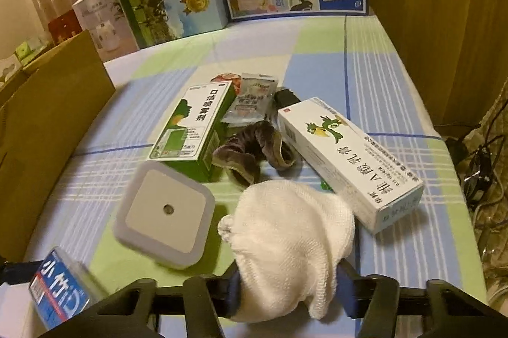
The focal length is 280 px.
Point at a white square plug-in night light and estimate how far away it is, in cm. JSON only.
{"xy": [165, 213], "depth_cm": 17.4}
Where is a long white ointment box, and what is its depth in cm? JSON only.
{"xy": [347, 159], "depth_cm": 17.6}
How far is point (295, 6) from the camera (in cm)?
45.5
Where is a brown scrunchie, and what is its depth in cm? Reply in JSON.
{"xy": [250, 153], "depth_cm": 21.8}
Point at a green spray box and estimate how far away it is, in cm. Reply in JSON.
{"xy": [193, 125], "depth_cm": 24.2}
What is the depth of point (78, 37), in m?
0.275
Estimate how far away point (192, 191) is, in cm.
19.4
